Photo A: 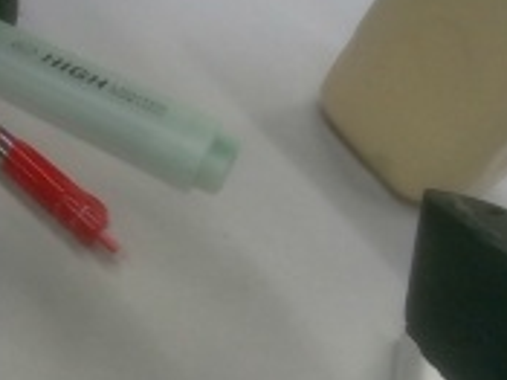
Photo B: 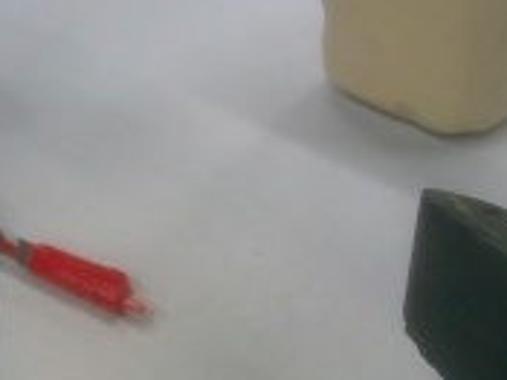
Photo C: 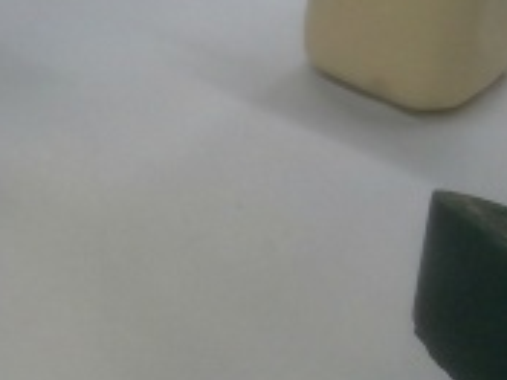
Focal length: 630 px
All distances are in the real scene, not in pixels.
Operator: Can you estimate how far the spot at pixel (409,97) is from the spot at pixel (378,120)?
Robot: 0.7 in
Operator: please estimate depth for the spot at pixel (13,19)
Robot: 14.7 in
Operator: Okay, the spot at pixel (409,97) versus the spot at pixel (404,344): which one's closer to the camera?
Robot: the spot at pixel (404,344)
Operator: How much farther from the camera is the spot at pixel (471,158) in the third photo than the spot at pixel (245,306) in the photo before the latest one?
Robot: 1.9 in
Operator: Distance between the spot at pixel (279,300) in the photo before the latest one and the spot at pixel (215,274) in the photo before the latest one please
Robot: 1.0 in
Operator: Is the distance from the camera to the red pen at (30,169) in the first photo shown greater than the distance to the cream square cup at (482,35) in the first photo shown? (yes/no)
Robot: no
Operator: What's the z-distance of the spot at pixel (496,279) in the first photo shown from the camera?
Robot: 3.5 in
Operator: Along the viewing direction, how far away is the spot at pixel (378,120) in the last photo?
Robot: 11.5 in
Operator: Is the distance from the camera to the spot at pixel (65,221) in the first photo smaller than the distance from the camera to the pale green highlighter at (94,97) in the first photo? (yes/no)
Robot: no
